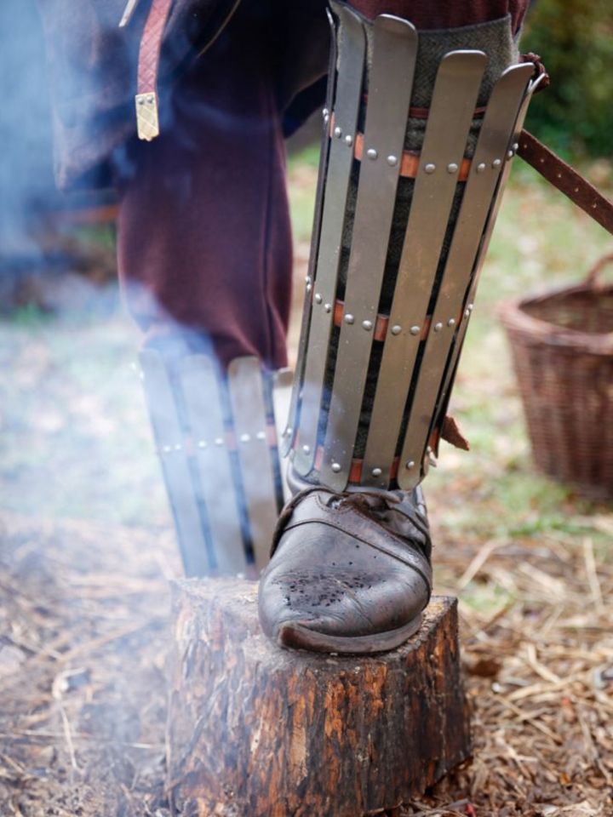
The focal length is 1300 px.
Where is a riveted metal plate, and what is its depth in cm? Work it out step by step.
Location: (369, 236)
Endpoints: (335, 488), (399, 21)
Apparent size = √((399 - 335)² + (488 - 21)²) = 471 px
Real size ≈ 31.8 cm
Depth = focal length × real size / apparent size = 1300 × 31.8 / 471 = 87.8 cm
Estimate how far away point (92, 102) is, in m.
1.031
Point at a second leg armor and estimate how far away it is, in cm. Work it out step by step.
Location: (217, 457)
Endpoints: (200, 355), (236, 573)
Apparent size = √((236 - 200)² + (573 - 355)²) = 221 px
Real size ≈ 19.4 cm
Depth = focal length × real size / apparent size = 1300 × 19.4 / 221 = 114.1 cm
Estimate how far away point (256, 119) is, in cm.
107.1
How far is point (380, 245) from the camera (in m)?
0.882
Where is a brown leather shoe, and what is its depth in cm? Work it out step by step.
Location: (347, 571)
Endpoints: (269, 636), (424, 508)
Apparent size = √((424 - 269)² + (636 - 508)²) = 201 px
Real size ≈ 14.4 cm
Depth = focal length × real size / apparent size = 1300 × 14.4 / 201 = 93.1 cm
